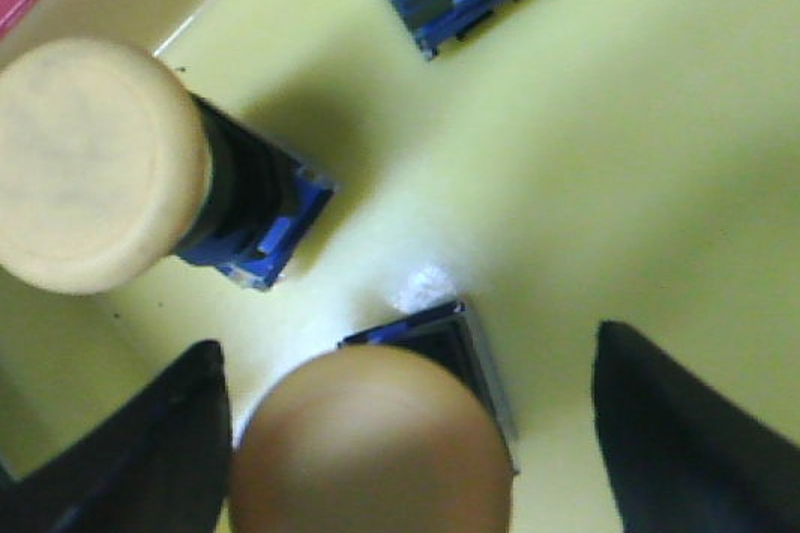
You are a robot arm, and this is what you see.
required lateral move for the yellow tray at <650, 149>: right
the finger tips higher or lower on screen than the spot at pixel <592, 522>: higher
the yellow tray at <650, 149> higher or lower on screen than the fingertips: higher
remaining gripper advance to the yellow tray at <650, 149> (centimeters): 6
